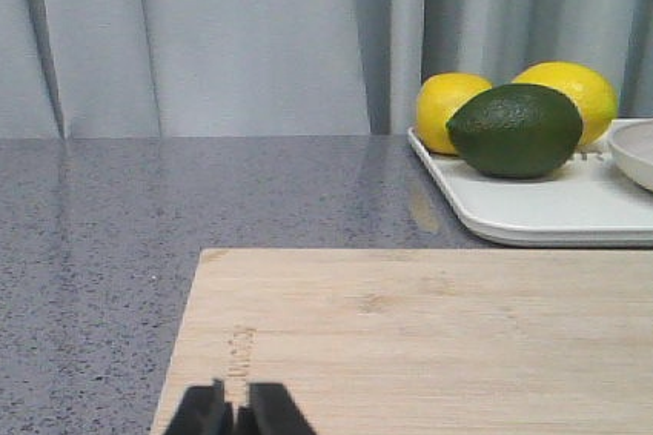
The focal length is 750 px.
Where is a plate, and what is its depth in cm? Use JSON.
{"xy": [644, 139], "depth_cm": 55.8}
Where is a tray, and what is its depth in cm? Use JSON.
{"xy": [590, 206], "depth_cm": 47.8}
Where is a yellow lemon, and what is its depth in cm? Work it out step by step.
Position in the image: (443, 92)
Edge pixels: (425, 146), (463, 72)
Span in pixels = √((463 − 425)² + (146 − 72)²) = 83 px
Real span ≈ 6.3 cm
Depth = focal length × real span / span in pixels = 750 × 6.3 / 83 = 56.9 cm
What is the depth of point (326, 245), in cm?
43.4
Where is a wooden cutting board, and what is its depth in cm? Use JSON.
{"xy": [526, 400], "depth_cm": 25.4}
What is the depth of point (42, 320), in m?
0.353
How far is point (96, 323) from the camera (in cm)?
34.8
